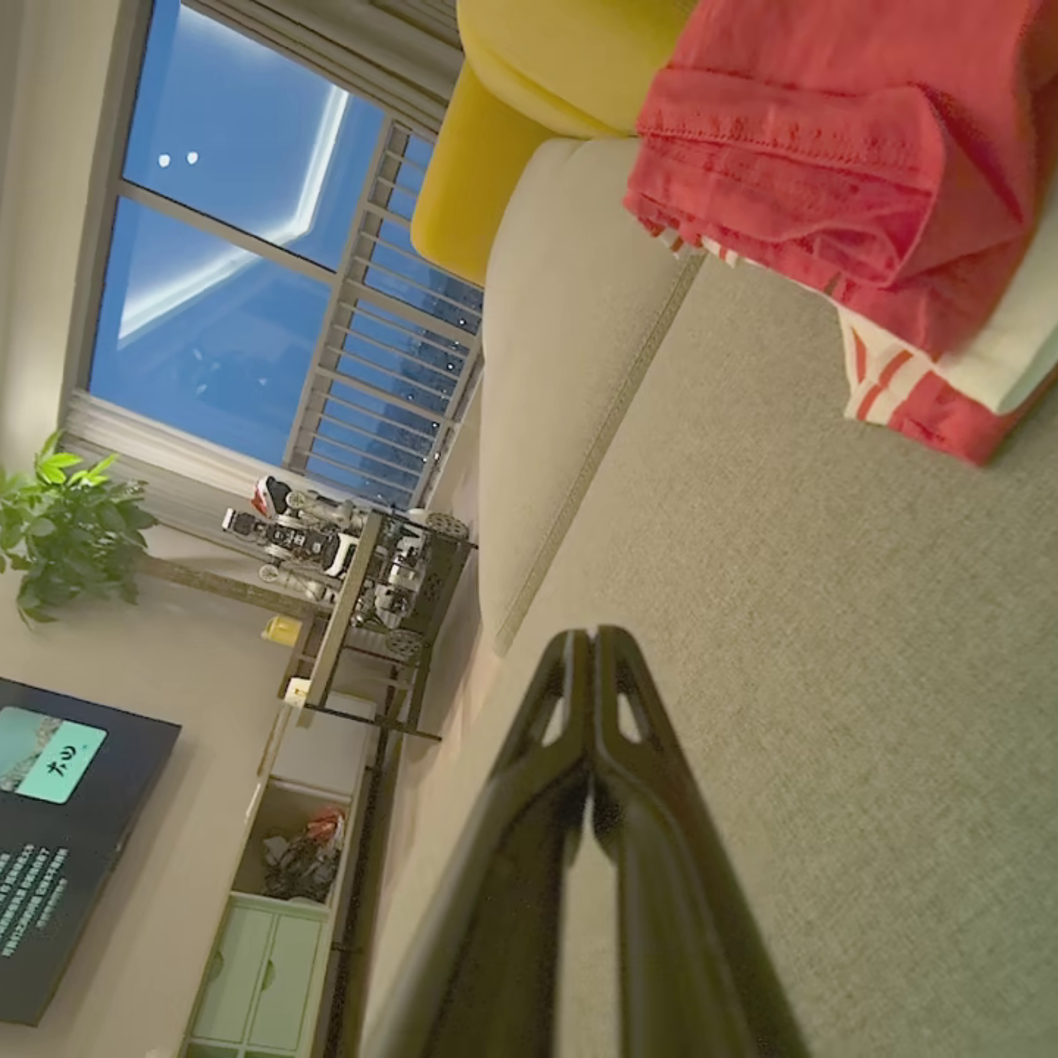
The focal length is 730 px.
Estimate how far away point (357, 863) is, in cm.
254.9
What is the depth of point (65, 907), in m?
2.34
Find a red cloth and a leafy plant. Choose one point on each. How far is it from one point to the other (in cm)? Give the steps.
Red cloth: pixel (845, 152), depth: about 17.4 cm
Leafy plant: pixel (68, 519), depth: about 339.5 cm
Difference across the image: about 247.8 cm
Depth difference = 339.5 - 17.4 = 322.1 cm
Straight-line distance = sqrt(difference across the image^2 + depth difference^2) = sqrt(247.8^2 + 322.1^2) = 406.4 cm
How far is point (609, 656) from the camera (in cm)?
9.4
